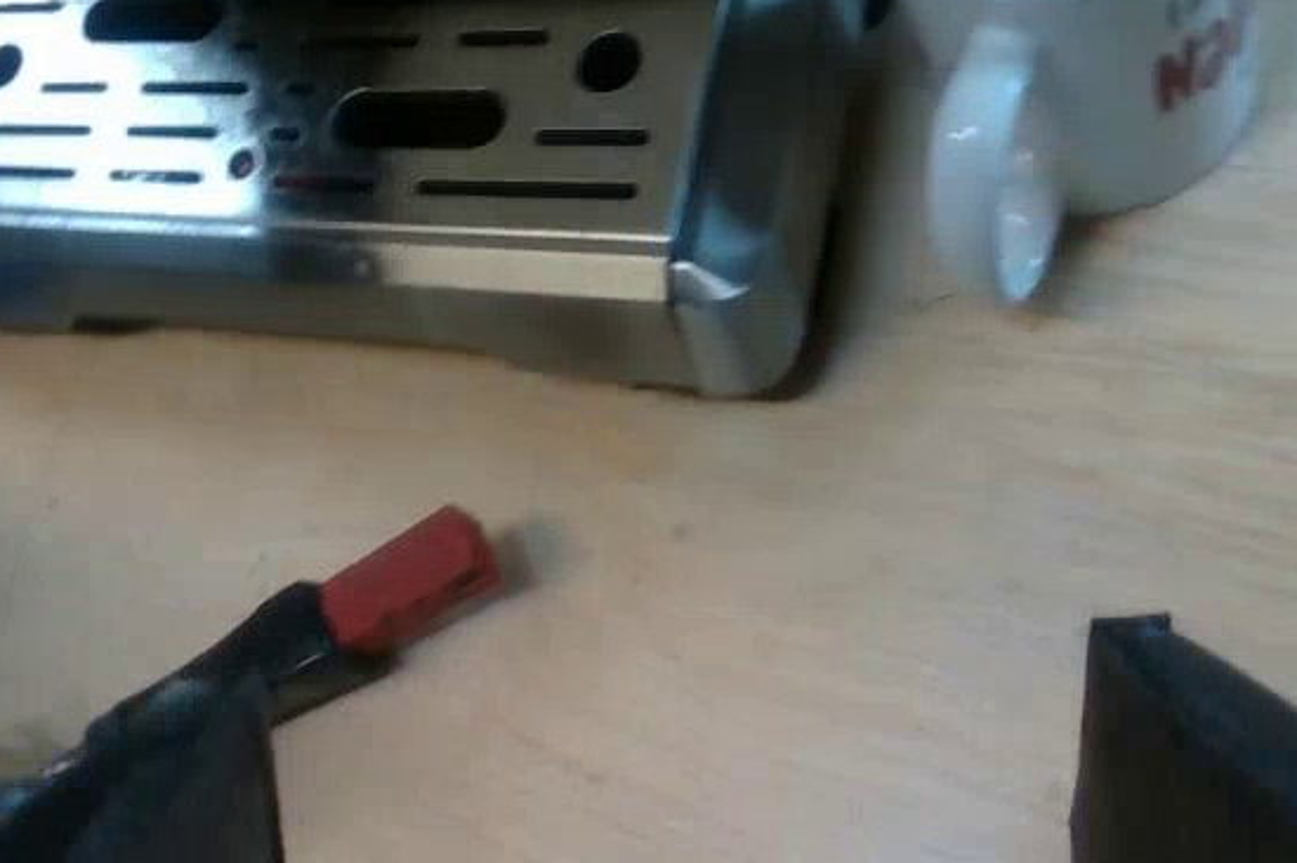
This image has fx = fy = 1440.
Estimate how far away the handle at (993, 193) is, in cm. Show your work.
Physical size ~ 6.3 cm
Opposite edges: (993, 27), (993, 298)
Apparent size = 298 - 27 = 271 px
Depth = focal length * physical size / apparent size = 1440 * 6.3 / 271 = 33.5 cm
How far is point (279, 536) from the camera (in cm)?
43.2
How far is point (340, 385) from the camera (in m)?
0.445
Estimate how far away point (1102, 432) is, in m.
0.353
